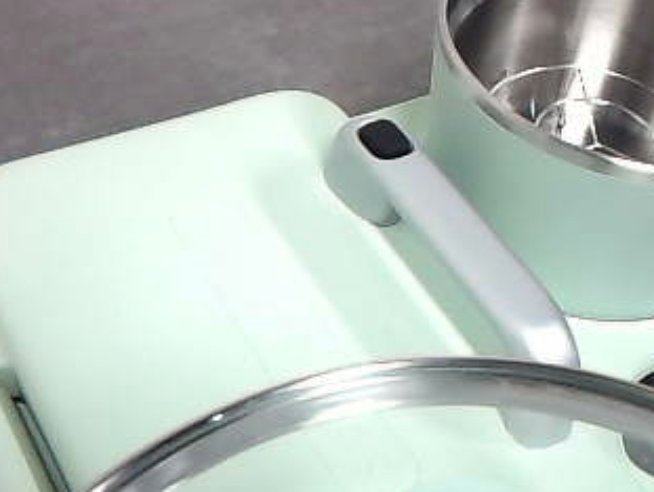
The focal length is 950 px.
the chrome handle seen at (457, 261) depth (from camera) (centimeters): 32.4
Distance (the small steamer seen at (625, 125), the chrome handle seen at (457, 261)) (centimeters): 16.6
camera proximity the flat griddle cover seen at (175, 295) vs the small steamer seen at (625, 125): flat griddle cover
